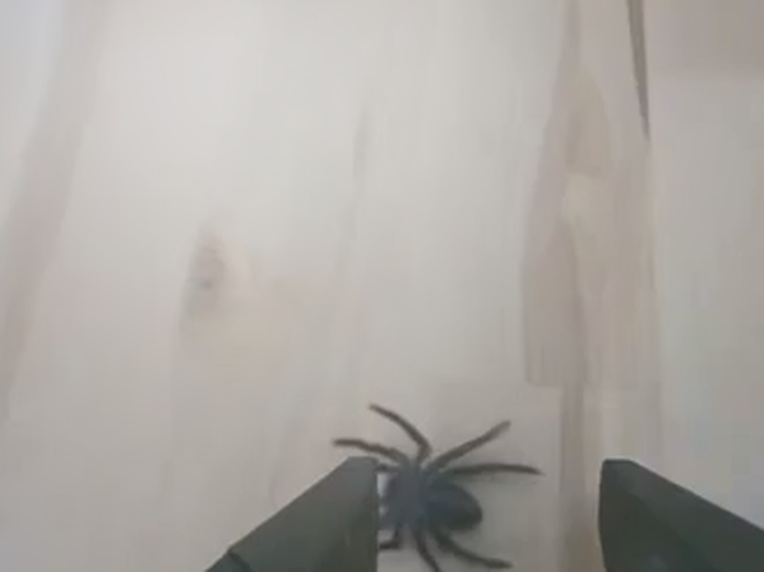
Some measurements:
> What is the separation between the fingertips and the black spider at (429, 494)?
1.6 centimetres
